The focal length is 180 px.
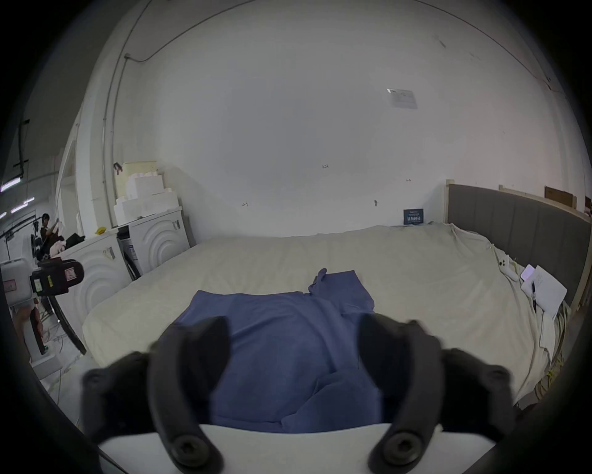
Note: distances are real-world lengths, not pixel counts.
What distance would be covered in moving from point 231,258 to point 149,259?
0.671m

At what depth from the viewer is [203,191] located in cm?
136.0

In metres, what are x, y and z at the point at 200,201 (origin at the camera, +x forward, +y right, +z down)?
(1.394, -0.847, -0.321)

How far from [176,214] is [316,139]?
4.156ft

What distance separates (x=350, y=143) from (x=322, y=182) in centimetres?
35.0

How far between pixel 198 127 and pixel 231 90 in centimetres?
43.1

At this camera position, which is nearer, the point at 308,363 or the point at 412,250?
the point at 308,363

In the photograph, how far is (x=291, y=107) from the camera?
104.7cm

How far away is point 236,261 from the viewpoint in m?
0.894

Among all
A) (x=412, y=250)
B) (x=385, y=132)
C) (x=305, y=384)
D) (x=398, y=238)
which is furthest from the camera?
(x=385, y=132)

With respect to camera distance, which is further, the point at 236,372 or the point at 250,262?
the point at 250,262

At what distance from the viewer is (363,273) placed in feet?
2.089

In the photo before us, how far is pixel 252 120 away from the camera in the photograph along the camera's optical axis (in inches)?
43.84

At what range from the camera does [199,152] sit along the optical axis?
1256 mm

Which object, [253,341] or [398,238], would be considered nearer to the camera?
[253,341]

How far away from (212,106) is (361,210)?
1.489m

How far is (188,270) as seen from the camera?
0.831m

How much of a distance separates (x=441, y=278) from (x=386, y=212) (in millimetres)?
777

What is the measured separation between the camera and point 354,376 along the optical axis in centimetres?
25.5

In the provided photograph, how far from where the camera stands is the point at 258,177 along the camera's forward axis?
1.252 m

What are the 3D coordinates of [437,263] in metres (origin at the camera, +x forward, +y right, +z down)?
(0.572, 0.586, 0.109)

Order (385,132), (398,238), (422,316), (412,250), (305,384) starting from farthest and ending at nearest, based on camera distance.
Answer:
(385,132) > (398,238) > (412,250) > (422,316) > (305,384)

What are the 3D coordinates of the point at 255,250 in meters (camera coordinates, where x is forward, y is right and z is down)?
(1.021, -0.239, 0.079)
